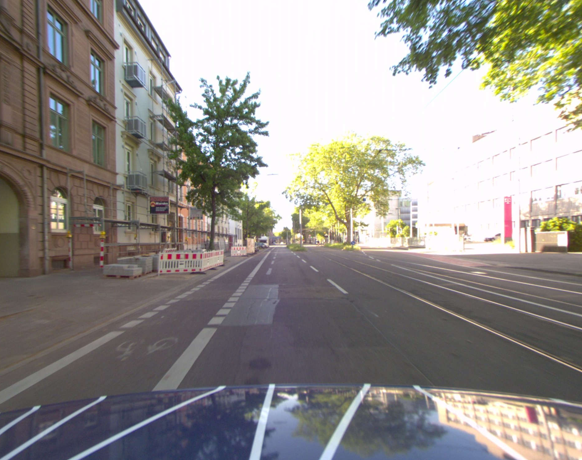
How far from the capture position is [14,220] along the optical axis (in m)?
10.00

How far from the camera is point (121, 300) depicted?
7.47m

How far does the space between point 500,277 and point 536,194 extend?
190ft

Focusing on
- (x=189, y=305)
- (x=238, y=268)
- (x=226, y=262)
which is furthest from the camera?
(x=226, y=262)

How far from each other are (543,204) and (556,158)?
763 centimetres

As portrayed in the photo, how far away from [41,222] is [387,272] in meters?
14.5

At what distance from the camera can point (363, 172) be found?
5234 centimetres

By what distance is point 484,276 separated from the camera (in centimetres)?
1091

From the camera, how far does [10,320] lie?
17.9 feet

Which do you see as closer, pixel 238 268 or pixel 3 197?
pixel 3 197

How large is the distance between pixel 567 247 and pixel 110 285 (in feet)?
110

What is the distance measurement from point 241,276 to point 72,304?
7.27 meters

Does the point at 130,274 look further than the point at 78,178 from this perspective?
No

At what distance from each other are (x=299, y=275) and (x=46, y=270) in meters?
10.3

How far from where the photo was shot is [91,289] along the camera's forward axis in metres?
8.92

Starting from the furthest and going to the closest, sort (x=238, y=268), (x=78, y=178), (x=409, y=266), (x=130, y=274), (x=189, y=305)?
(x=238, y=268) → (x=409, y=266) → (x=78, y=178) → (x=130, y=274) → (x=189, y=305)

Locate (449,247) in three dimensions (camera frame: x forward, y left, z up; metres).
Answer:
(35.24, -19.06, -2.24)

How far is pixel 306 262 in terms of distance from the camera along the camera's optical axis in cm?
1833

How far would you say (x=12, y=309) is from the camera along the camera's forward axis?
617 cm

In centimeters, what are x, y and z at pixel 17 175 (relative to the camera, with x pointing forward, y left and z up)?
(958, 983, 195)

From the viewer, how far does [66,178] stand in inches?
454

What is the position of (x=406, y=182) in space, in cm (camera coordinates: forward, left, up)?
(5119, -2004, 818)

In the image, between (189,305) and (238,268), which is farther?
(238,268)
